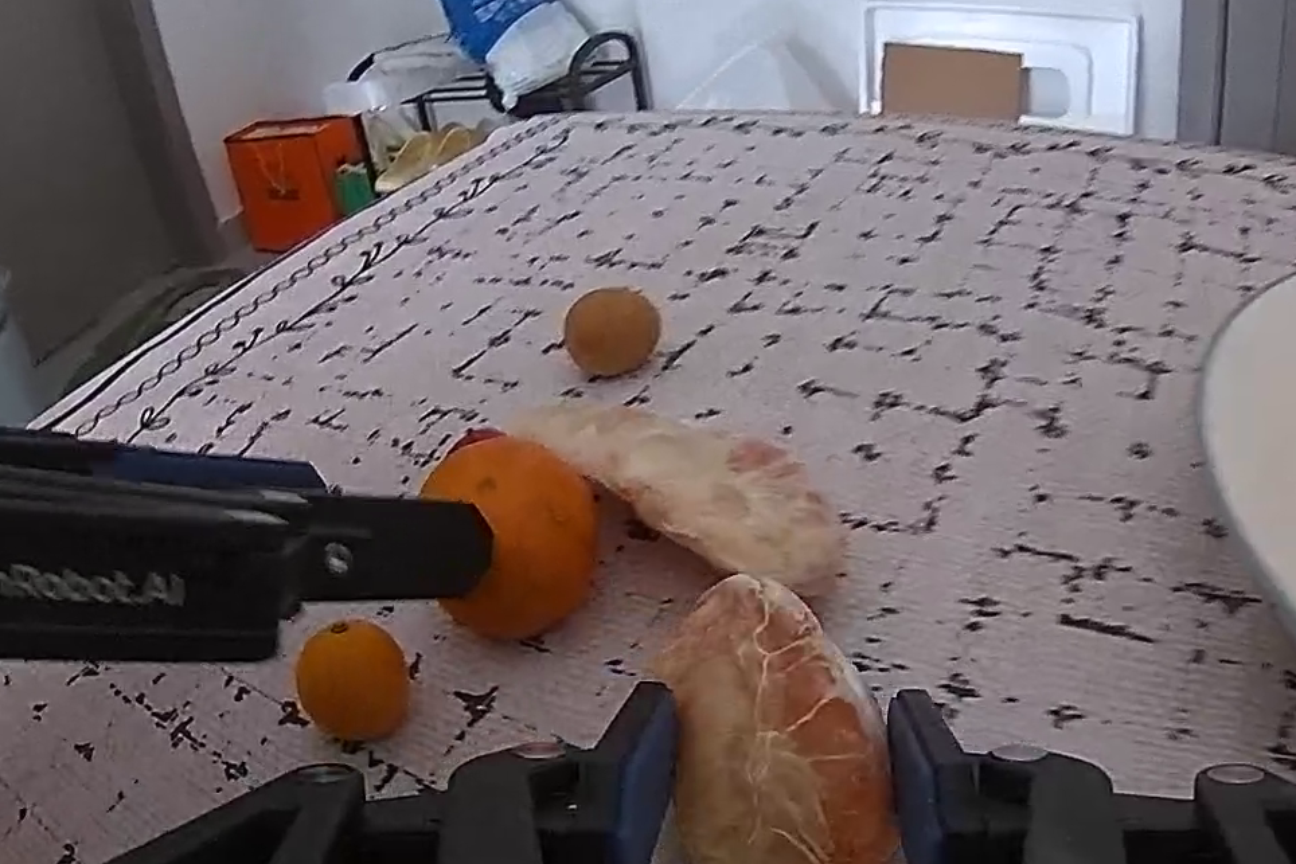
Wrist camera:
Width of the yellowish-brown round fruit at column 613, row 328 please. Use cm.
I'd estimate 2.8 centimetres.

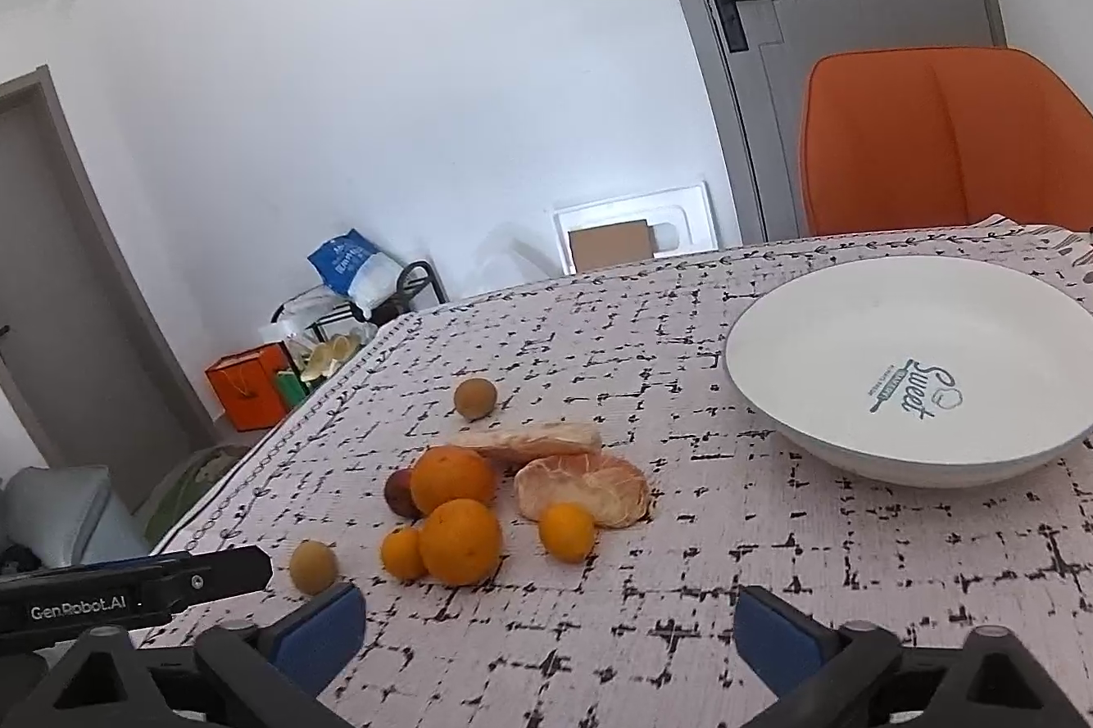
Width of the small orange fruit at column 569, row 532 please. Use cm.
I'd estimate 2.5 centimetres.

